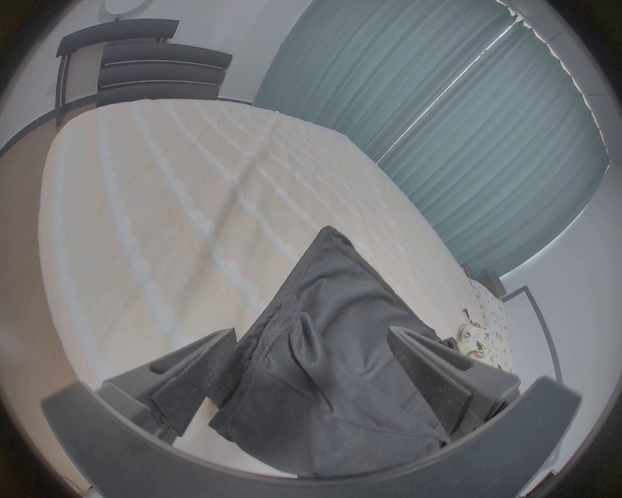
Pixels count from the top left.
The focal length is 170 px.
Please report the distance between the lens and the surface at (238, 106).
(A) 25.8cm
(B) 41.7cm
B
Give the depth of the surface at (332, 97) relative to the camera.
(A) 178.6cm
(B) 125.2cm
B
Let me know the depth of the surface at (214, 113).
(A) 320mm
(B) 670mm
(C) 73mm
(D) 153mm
A
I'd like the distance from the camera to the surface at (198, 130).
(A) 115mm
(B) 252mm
B
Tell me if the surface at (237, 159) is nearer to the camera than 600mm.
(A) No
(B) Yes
B
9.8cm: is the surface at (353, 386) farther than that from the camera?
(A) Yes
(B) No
A
